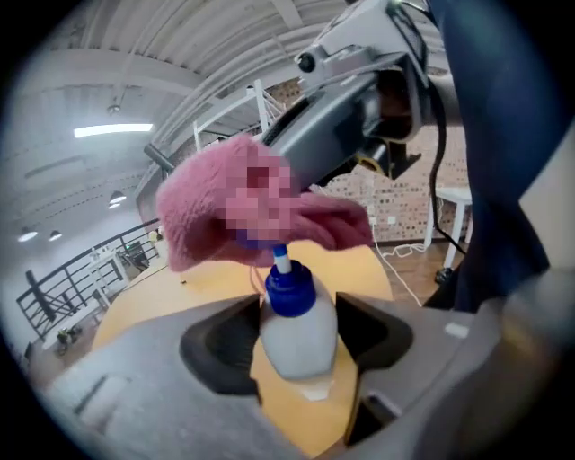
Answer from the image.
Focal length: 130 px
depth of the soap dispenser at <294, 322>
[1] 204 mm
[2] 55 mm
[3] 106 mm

[2] 55 mm

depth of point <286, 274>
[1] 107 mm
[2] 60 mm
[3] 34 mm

[2] 60 mm

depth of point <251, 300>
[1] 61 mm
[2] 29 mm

[1] 61 mm

